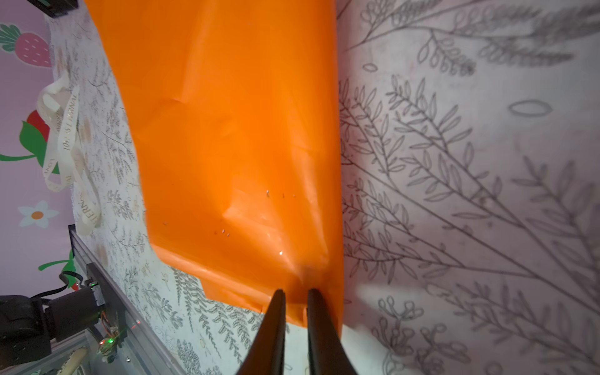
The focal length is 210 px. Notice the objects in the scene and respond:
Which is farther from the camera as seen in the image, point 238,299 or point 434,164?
point 238,299

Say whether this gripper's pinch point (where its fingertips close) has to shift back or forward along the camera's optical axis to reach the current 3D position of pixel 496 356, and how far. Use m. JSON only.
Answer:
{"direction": "back", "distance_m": 0.027}

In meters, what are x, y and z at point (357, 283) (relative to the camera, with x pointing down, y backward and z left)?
(0.042, -0.092, -0.027)

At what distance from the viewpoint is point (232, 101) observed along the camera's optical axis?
0.101 metres

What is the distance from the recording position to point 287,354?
0.124 m

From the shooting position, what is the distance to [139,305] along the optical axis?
0.938 feet

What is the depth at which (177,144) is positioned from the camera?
132 mm

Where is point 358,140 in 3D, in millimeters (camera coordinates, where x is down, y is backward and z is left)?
(-16, -85, -25)

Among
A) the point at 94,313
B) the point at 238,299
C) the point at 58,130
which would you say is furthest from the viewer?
the point at 58,130

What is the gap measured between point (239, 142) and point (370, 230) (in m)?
0.071

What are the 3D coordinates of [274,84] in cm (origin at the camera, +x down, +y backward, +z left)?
(-3.9, -8.9, 0.9)

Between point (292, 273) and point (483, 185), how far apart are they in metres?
0.086

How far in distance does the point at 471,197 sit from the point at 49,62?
0.830m

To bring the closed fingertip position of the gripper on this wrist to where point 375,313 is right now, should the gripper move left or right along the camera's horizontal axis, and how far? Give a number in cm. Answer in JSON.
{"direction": "right", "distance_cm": 3.5}

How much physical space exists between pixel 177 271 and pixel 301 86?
200 mm

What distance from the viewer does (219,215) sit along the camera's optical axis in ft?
0.413

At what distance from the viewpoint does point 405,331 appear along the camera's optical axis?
3.24 inches

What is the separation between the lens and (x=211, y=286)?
0.157 m

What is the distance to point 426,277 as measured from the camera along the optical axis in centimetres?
7.6

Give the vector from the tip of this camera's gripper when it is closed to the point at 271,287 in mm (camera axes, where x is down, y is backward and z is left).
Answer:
(4, -22, 13)

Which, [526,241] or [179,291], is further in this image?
[179,291]

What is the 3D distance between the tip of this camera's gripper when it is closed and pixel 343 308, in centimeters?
2.4

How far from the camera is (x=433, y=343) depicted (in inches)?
3.03

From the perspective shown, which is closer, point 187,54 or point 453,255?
point 453,255

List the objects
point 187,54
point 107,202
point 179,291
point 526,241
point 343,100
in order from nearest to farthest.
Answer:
1. point 526,241
2. point 343,100
3. point 187,54
4. point 179,291
5. point 107,202

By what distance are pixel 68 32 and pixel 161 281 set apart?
1.361 ft
